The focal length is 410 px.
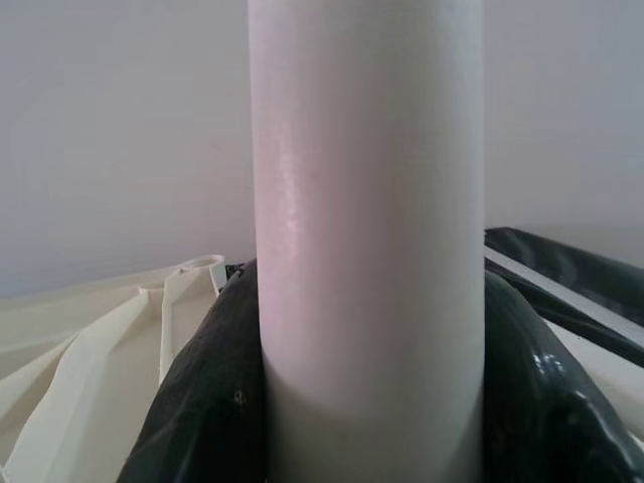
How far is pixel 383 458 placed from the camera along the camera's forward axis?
0.057m

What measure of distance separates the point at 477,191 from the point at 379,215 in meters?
0.017

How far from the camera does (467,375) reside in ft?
0.197

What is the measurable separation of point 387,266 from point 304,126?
0.023 metres

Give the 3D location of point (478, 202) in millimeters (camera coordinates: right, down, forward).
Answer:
(24, -5, 62)

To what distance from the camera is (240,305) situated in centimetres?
6.6

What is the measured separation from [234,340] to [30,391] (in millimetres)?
276

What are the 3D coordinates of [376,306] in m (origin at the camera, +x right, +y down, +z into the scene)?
(0.007, 0.009, 0.056)

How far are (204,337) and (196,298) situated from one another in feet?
1.275

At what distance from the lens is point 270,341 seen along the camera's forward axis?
6.2 centimetres

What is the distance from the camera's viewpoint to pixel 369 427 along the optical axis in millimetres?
57

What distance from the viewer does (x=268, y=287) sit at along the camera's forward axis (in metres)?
0.062

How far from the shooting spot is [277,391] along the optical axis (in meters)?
0.062

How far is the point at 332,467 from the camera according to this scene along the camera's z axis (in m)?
0.058

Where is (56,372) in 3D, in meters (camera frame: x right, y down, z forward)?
(-0.182, 0.093, 0.279)

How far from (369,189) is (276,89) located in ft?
0.066

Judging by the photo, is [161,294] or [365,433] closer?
[365,433]

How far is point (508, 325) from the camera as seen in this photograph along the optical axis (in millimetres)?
62
